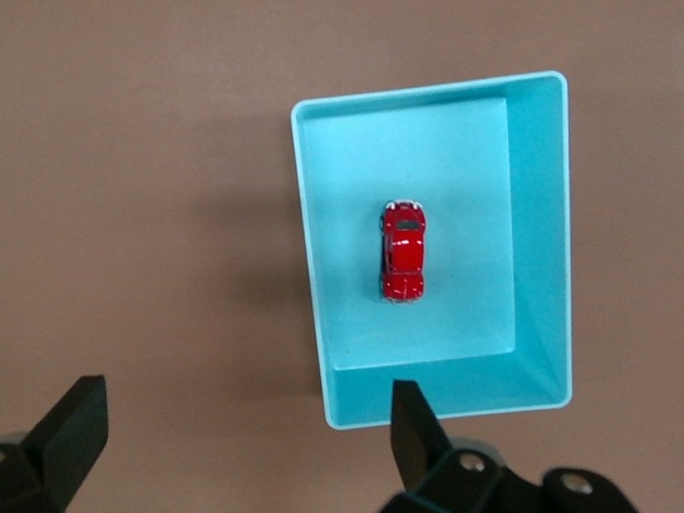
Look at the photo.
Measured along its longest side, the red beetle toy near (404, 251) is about 10.9 cm.
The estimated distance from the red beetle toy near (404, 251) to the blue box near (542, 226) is 13.7 cm.
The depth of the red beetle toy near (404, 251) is 51.4 cm.
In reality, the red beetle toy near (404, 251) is 4.3 cm wide.
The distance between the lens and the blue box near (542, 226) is 48.1 cm.
